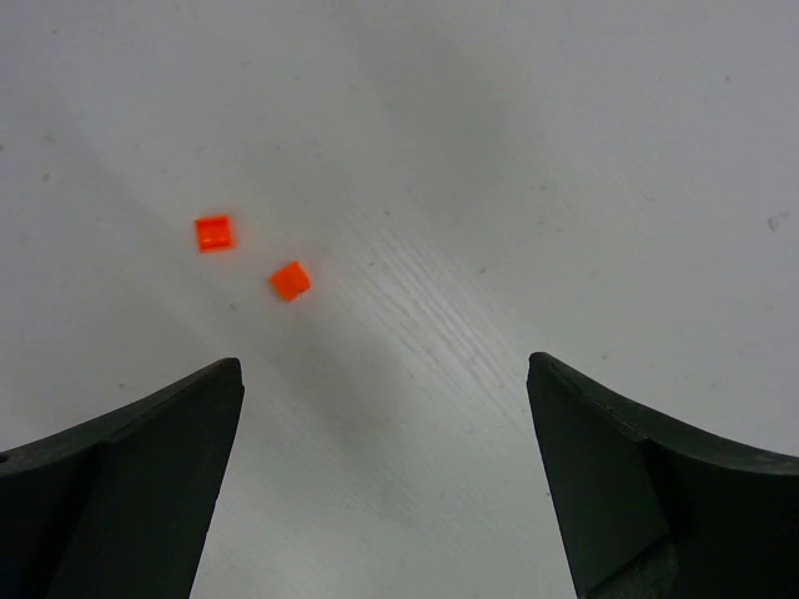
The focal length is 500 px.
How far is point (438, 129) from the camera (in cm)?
26.5
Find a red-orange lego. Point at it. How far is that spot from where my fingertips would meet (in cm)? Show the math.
Where the fingertips would meet: at (384, 367), depth ≈ 14.9 cm
Red-orange lego: at (290, 281), depth ≈ 23.5 cm
Ahead = object depth − fingertip depth = 23.5 − 14.9 = 8.6 cm
Right of the fingertips ≈ -4.8 cm
Down from the fingertips ≈ -3.0 cm
Total distance = √(ahead² + right² + down²) = √(8.6² + (-4.8)² + (-3.0)²) = 10.3 cm
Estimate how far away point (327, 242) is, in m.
0.253
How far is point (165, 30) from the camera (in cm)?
24.1
